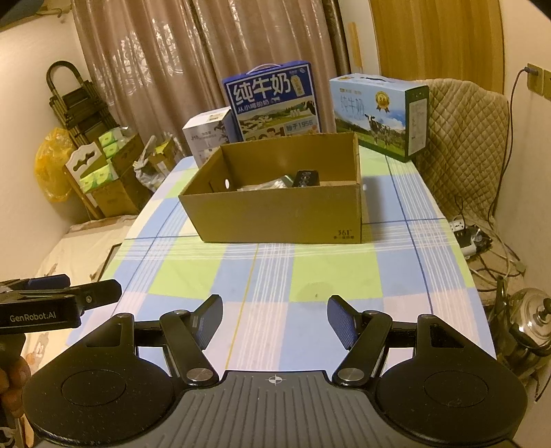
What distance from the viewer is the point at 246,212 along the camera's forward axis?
452 mm

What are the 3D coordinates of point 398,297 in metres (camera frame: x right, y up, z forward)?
(0.185, -0.089, 0.353)

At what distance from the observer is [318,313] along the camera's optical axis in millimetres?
369

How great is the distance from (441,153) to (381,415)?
2.926ft

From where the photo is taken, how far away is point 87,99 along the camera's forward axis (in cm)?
141.8

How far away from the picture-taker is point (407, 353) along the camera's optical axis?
260 millimetres

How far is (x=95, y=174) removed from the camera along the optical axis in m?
1.11

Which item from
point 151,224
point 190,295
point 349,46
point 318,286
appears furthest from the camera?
point 349,46

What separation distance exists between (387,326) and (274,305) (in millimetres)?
330

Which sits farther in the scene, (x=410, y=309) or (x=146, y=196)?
(x=146, y=196)

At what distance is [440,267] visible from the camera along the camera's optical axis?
1.197 feet

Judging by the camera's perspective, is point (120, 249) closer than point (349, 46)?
Yes

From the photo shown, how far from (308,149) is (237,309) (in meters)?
0.38

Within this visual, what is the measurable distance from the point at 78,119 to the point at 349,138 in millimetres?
1956

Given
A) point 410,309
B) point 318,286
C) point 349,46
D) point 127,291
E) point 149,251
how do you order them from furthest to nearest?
point 349,46 > point 149,251 > point 127,291 > point 318,286 > point 410,309

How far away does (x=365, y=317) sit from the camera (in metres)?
0.09

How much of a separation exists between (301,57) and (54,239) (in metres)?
2.03

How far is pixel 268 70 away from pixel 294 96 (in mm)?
98

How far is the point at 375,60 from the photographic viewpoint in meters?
0.65

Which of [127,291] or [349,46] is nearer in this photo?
[127,291]

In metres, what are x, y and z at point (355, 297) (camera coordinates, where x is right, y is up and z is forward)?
(0.122, -0.089, 0.373)

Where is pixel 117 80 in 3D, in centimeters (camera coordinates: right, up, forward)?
(-121.2, 121.7, 142.4)

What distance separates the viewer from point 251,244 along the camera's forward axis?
1.690 feet
